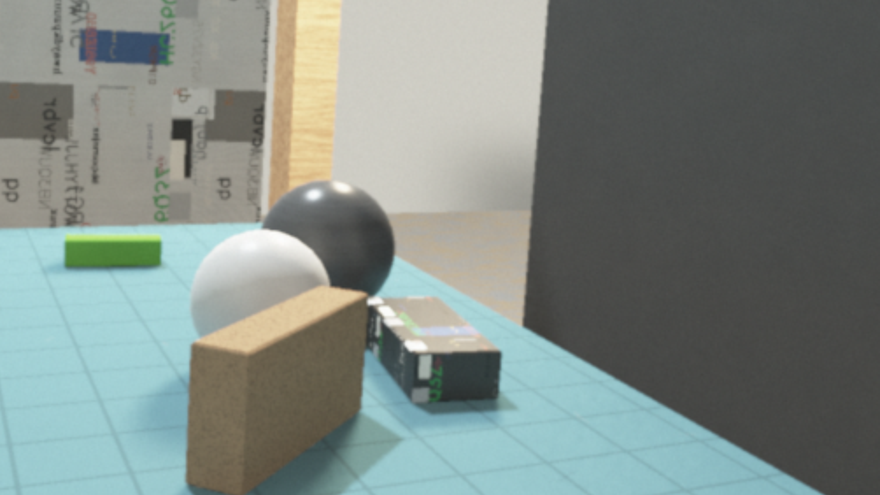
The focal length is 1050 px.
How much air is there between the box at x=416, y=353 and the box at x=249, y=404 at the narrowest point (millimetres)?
21 mm
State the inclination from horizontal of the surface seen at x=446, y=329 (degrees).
0 deg
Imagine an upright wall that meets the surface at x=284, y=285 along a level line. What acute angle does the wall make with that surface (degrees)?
27 deg
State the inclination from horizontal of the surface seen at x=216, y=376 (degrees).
90 deg
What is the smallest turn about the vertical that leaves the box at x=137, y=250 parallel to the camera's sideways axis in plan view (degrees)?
18 deg
